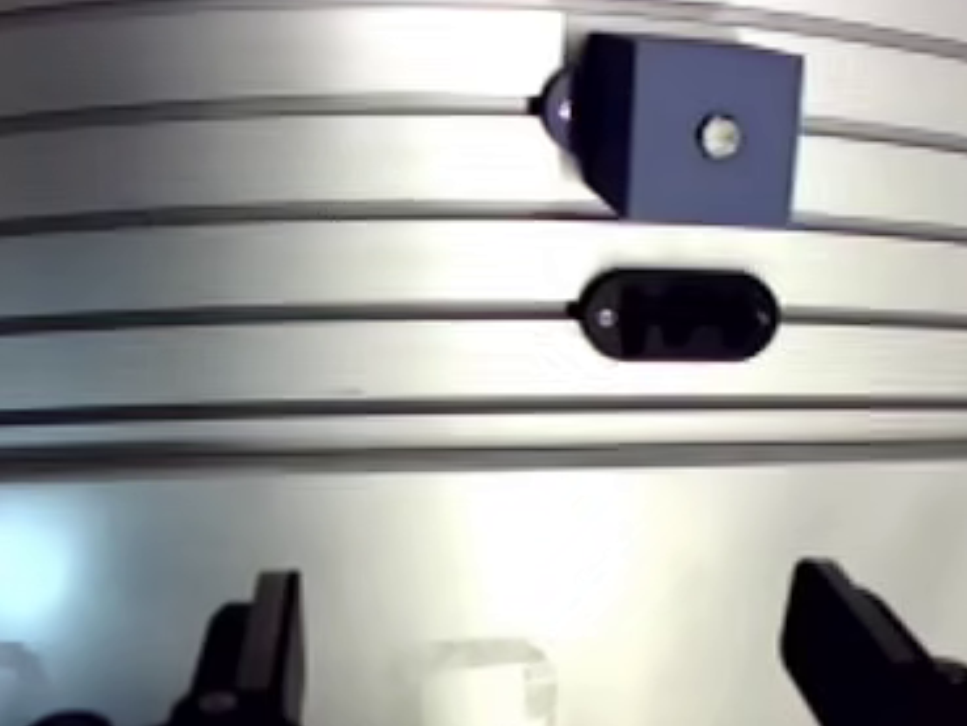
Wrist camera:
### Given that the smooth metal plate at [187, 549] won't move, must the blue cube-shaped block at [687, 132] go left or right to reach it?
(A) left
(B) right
A

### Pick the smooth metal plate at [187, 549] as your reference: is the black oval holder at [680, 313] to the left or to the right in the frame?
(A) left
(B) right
B

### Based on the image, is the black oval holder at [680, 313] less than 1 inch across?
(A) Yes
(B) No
B

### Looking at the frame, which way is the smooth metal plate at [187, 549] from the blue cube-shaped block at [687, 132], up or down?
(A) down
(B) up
A

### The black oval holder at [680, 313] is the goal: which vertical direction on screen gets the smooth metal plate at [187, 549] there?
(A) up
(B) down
A

